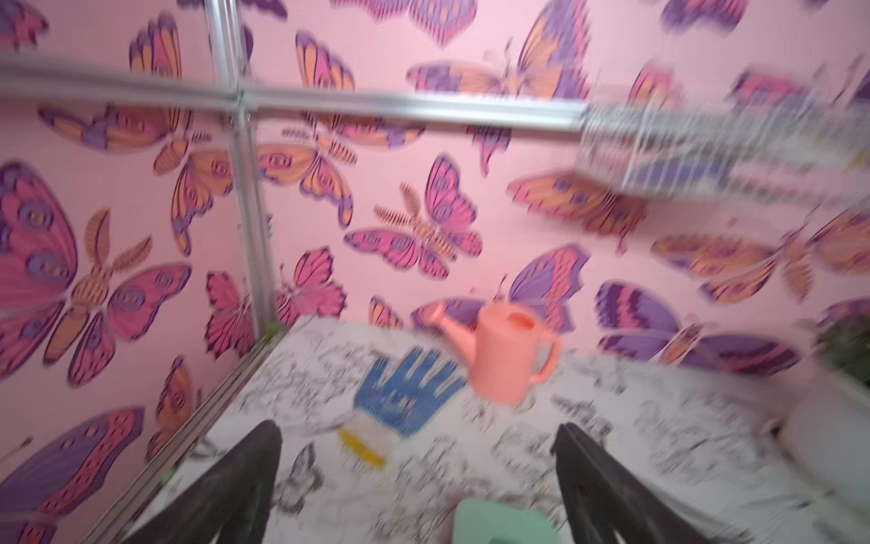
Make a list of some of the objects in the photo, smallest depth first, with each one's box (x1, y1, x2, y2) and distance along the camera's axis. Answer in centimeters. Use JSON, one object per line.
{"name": "blue gardening glove", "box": [339, 347, 466, 467], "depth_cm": 43.2}
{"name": "pink watering can", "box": [421, 302, 562, 406], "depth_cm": 44.1}

